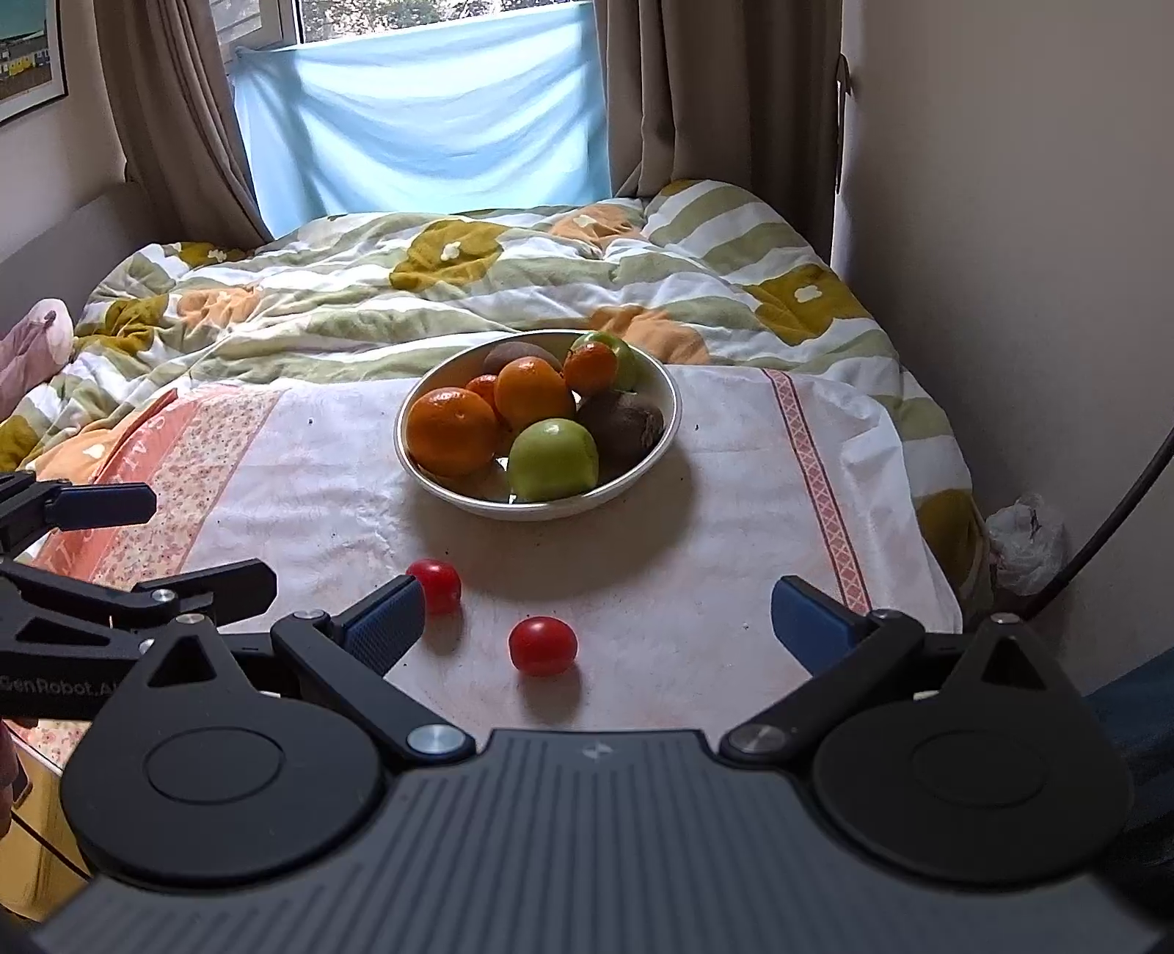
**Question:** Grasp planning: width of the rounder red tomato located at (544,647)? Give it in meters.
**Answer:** 0.034 meters.

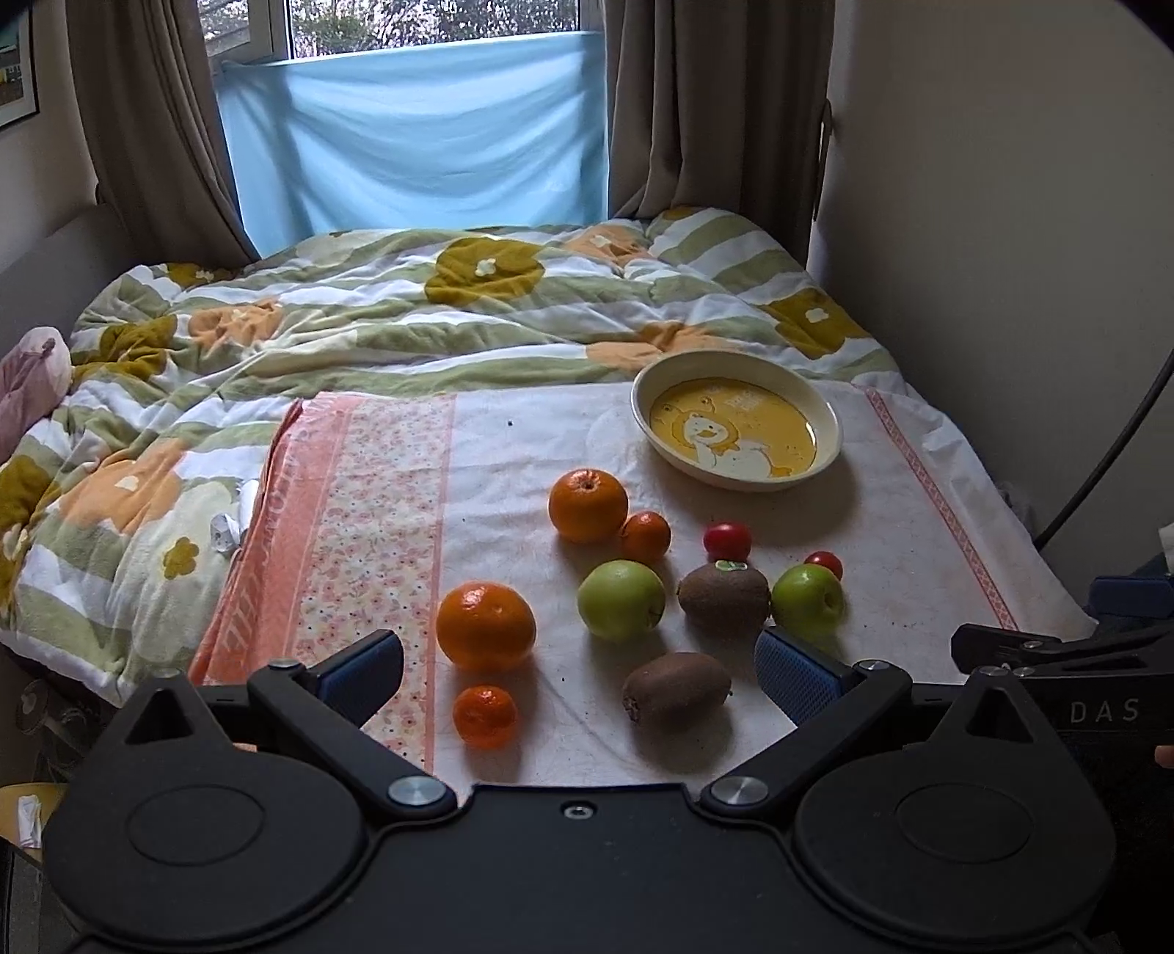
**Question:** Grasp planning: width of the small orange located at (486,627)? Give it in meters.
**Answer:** 0.061 meters.

